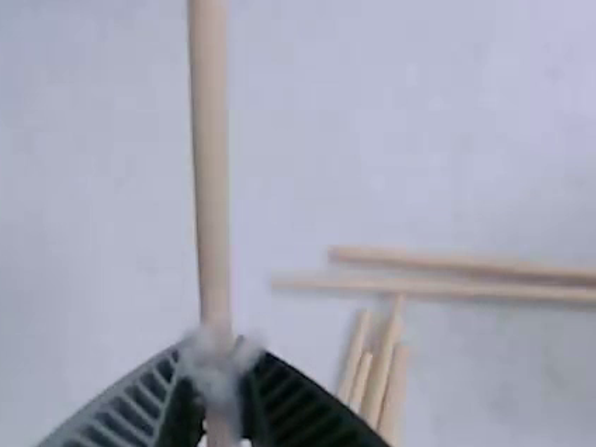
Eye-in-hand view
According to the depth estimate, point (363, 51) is 0.30 m from the camera.
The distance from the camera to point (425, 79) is 0.29 m.
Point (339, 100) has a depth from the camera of 0.30 m.
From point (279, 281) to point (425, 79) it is 0.11 m.
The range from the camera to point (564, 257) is 0.28 m.
